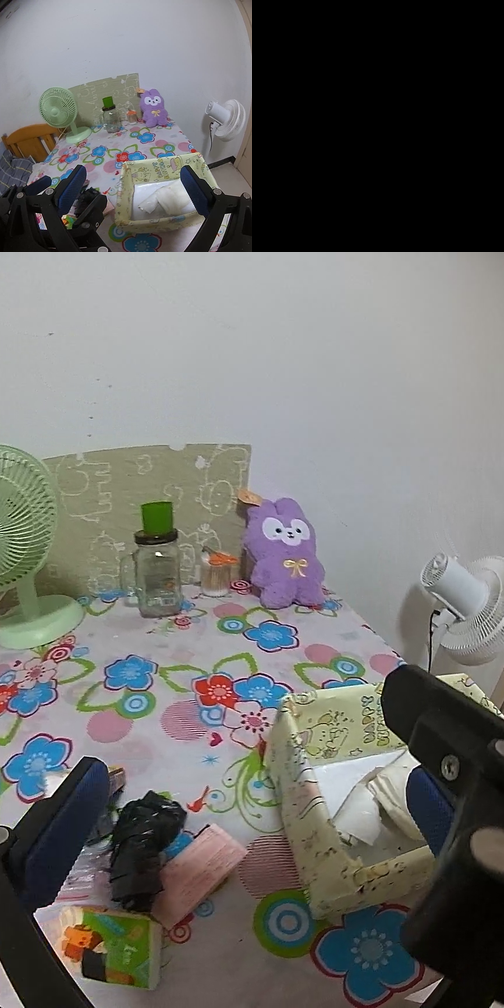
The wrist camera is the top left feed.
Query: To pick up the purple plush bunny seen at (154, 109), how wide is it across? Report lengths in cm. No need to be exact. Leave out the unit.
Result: 14
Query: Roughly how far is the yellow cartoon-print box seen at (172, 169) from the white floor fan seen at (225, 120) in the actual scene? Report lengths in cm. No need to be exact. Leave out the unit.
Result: 57
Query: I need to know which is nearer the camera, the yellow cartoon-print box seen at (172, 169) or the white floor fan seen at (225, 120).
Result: yellow cartoon-print box
